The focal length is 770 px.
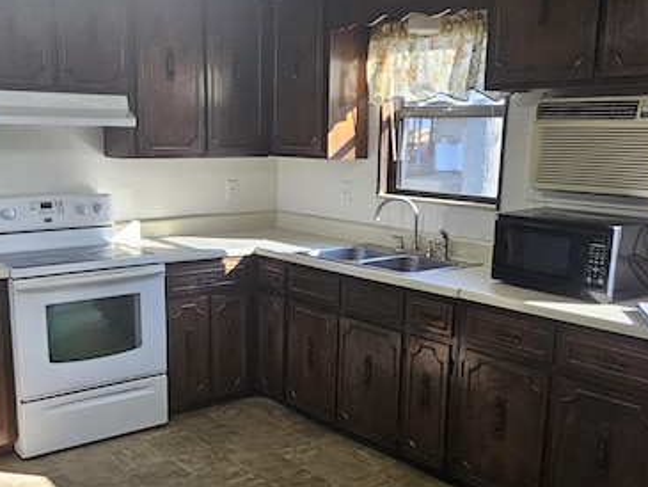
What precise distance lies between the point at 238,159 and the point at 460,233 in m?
1.55

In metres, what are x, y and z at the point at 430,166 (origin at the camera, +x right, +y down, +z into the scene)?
(0.55, -0.40, 4.05)

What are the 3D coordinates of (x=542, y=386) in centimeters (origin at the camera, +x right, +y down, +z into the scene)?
(80, 53, 283)

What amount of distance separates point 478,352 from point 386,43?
5.80ft

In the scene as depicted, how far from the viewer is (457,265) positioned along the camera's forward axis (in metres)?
3.63

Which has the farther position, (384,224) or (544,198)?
(384,224)

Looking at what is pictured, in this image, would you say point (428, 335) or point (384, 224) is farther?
point (384, 224)

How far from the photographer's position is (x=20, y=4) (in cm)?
352

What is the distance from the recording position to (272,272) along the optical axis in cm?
403

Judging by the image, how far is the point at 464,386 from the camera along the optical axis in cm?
312

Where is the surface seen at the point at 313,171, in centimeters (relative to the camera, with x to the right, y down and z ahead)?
(-7, -43, 462)

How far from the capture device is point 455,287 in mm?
3108

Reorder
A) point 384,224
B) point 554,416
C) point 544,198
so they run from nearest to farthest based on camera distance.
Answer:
1. point 554,416
2. point 544,198
3. point 384,224

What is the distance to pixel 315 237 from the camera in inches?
179

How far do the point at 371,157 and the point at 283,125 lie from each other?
1.74 feet

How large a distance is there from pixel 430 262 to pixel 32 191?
6.71ft

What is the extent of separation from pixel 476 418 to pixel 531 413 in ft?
0.90

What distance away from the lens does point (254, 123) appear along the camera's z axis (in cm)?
437

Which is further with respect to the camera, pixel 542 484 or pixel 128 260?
pixel 128 260

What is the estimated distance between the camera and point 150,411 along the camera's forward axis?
149 inches

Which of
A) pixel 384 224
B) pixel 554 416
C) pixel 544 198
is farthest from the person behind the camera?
pixel 384 224

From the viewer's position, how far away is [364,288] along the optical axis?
138 inches

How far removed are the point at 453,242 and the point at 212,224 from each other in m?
1.53
